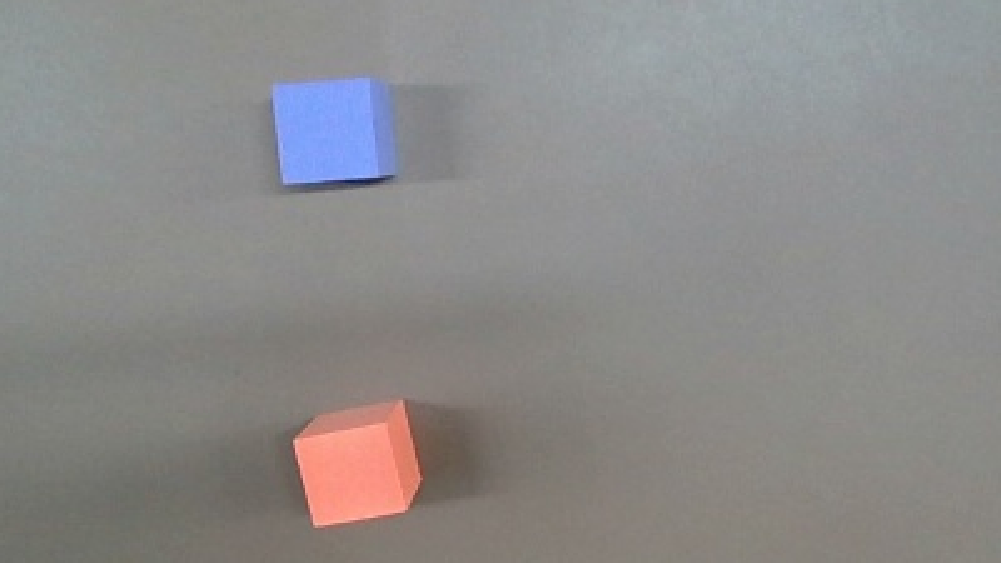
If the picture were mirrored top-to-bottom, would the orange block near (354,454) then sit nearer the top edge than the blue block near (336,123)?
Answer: yes
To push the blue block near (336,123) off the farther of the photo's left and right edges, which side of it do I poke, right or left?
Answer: left
